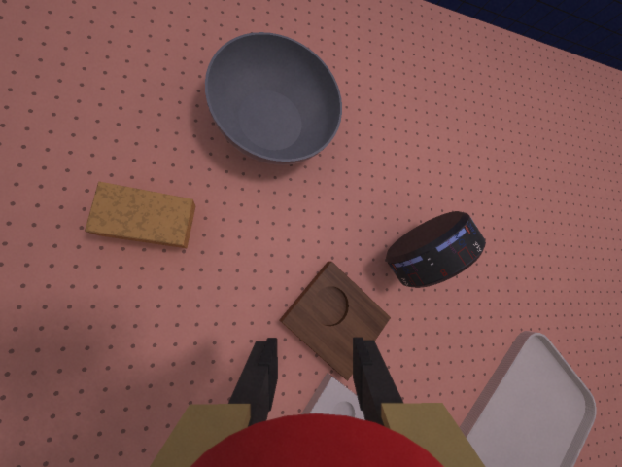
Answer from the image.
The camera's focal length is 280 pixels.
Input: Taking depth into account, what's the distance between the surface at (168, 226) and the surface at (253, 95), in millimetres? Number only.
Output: 153
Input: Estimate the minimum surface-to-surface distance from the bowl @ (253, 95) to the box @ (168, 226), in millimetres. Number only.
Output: 55
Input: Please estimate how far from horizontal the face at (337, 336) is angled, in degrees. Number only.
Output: 0
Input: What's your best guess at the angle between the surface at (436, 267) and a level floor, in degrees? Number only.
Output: 43
